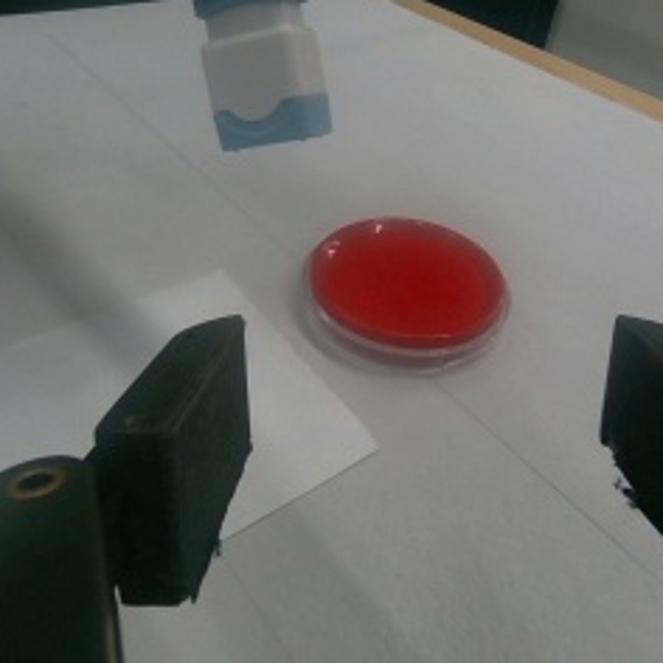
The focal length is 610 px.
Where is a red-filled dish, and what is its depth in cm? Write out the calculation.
Pixel: (405, 287)
Edges: (308, 273), (505, 306)
Size in the image = √((505 - 308)² + (306 - 273)²) = 200 px
Physical size ≈ 7.5 cm
Depth = focal length × physical size / size in the image = 610 × 7.5 / 200 = 22.9 cm
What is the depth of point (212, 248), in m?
0.259
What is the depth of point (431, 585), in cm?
16.1
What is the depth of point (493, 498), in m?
0.183
